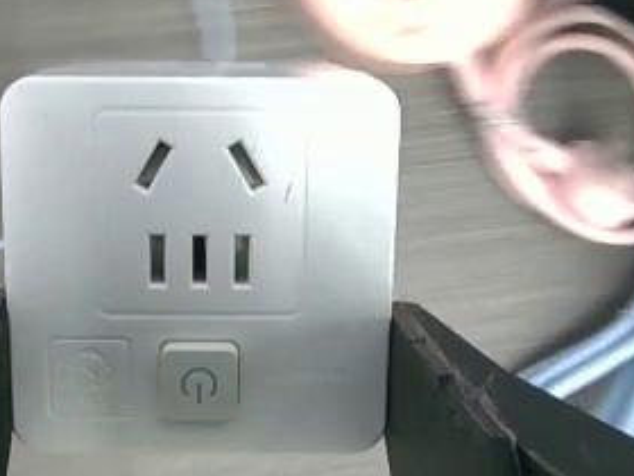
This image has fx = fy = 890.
- Point to the white socket, then give the depth in cm.
- 200,255, 12.6 cm
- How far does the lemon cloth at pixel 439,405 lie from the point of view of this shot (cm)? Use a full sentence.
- This photo doesn't show any lemon cloth.
- What's the z-distance of the surface at 313,166 from the camera (cm)? Use a full sentence.
- The surface at 313,166 lies at roughly 12.3 cm from the camera.
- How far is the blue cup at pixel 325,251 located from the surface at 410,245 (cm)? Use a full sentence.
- I can't spot any blue cup.
